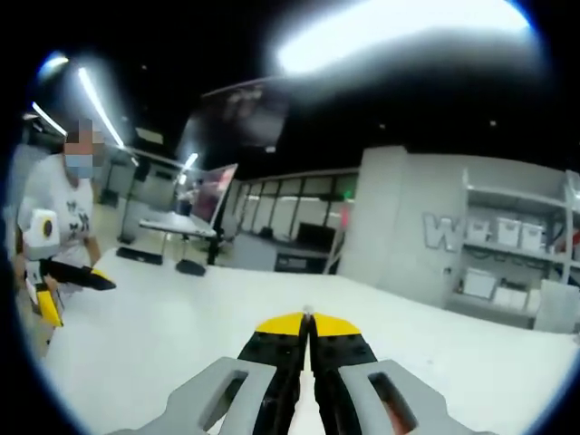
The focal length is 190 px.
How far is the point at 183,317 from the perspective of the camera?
0.908ft

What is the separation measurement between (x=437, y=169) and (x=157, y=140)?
5.928m

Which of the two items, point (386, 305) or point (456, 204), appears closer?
point (386, 305)

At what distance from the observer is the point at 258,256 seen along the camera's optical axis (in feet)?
7.675

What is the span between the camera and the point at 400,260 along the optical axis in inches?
97.57

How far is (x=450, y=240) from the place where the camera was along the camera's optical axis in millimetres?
2045

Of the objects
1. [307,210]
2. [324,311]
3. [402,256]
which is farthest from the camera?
[307,210]

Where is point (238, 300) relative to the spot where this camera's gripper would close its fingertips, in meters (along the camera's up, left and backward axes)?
(-0.139, 0.170, -0.322)

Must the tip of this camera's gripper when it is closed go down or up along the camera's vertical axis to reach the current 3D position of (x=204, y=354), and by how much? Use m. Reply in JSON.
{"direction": "down", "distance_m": 0.133}

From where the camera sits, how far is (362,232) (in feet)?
9.310

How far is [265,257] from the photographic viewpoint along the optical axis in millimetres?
2278

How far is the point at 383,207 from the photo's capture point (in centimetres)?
270.0

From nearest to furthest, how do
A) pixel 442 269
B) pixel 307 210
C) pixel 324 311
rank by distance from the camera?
pixel 324 311 → pixel 442 269 → pixel 307 210

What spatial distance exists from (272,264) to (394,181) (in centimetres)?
215.8

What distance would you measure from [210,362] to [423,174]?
3.219m

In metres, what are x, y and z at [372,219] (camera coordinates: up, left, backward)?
(0.077, -1.100, -2.782)

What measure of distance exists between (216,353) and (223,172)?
628 mm

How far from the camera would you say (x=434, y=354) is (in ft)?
0.953

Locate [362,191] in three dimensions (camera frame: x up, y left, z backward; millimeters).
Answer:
(542, -1019, -2997)

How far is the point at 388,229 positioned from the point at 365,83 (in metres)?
2.019

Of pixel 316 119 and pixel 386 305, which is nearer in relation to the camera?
pixel 386 305

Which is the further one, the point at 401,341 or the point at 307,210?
the point at 307,210

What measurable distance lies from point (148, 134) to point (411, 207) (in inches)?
228.68

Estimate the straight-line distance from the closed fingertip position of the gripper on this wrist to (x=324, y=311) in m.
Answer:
0.448

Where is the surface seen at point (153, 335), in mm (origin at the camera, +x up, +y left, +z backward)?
(-166, 220, -187)

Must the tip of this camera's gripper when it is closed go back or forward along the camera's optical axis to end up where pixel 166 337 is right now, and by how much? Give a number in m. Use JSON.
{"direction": "forward", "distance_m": 0.073}

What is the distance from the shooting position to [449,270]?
1959 mm
